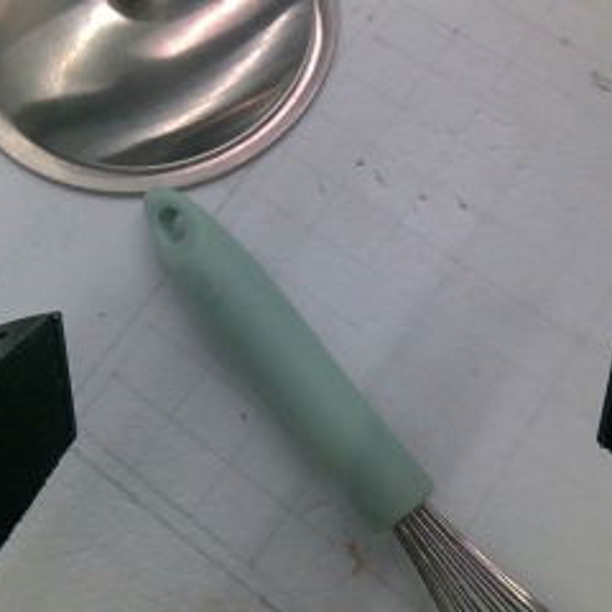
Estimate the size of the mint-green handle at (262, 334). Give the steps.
Physical size ~ 12.9 cm
Opposite edges: (149, 192), (407, 514)
Apparent size = sqrt((407 - 149)**2 + (514 - 192)**2) = 413 px
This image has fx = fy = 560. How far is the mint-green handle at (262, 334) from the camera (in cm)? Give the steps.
Depth = focal length * physical size / apparent size = 560 * 12.9 / 413 = 17.5 cm
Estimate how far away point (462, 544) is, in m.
0.166
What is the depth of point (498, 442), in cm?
17.3
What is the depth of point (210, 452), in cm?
17.5
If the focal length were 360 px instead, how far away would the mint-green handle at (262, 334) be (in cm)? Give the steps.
Depth = focal length * physical size / apparent size = 360 * 12.9 / 413 = 11.2 cm
